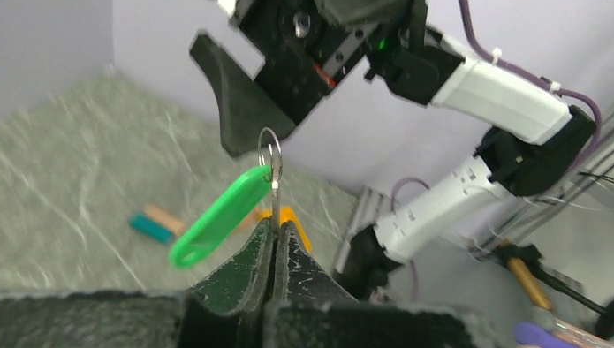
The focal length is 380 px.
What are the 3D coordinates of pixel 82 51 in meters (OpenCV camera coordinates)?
(-0.507, -0.277, 0.845)

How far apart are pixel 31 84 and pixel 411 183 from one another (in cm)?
83.6

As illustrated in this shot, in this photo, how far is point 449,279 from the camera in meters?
0.804

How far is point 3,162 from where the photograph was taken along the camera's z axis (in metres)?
0.655

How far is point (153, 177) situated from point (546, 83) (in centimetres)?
66.1

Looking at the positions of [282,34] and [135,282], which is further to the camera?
[135,282]

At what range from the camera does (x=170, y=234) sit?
650 millimetres

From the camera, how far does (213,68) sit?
261 millimetres

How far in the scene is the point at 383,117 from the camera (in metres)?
0.821

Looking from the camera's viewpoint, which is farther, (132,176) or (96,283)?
(132,176)

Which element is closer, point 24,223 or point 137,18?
point 24,223

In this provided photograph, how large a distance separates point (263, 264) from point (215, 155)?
77.8 cm

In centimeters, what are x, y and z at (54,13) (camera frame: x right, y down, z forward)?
(-49.5, -31.4, 73.0)

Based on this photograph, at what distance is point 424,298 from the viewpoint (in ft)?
2.446

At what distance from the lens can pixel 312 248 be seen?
749 millimetres

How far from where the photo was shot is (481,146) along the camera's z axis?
51.9 centimetres

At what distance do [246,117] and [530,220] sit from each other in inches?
30.00
